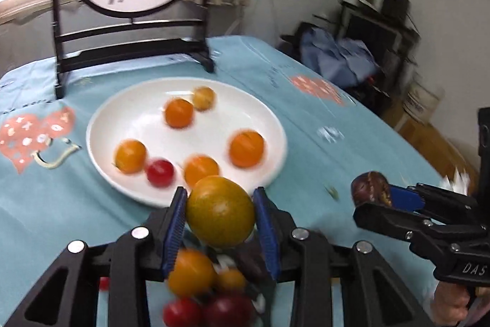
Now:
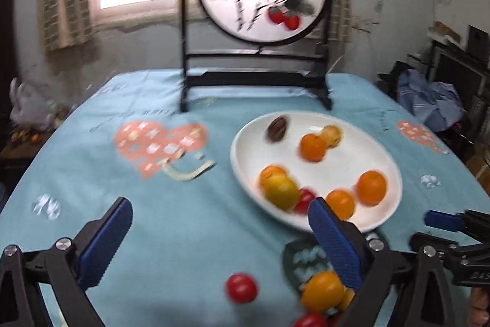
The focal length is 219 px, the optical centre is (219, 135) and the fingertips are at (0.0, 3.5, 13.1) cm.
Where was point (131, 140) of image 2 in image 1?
[9, 136]
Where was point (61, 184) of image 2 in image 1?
out of view
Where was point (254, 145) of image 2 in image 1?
[115, 120]
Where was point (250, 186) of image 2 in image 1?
[105, 165]
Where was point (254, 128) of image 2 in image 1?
[117, 102]
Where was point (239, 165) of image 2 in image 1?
[92, 145]
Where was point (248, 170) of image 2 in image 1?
[105, 149]
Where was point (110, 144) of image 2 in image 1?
out of view
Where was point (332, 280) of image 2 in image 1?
[197, 258]
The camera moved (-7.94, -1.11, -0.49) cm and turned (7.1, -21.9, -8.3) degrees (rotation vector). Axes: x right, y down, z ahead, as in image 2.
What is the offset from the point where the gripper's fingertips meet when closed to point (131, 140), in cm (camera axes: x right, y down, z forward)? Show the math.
Same point in image 1: (9, 136)
Lens distortion: too large to triangulate
Estimated depth ≈ 33.5 cm
Right of the camera ≈ -14.3 cm
Down from the camera ≈ 0.8 cm
Offset = (right, down, depth) − fingertips = (-14.3, 0.8, 33.5) − (0.0, 3.5, 13.1) = (-14.3, -2.7, 20.4) cm
Would the fingertips close on that exact spot? no
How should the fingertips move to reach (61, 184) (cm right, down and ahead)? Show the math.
Same point in image 1: out of view, so can't triangulate
Estimated depth ≈ 24.6 cm
Right of the camera ≈ -22.4 cm
Down from the camera ≈ 6.9 cm
Offset = (right, down, depth) − fingertips = (-22.4, 6.9, 24.6) − (0.0, 3.5, 13.1) = (-22.4, 3.4, 11.5) cm
Would the fingertips close on that exact spot? no
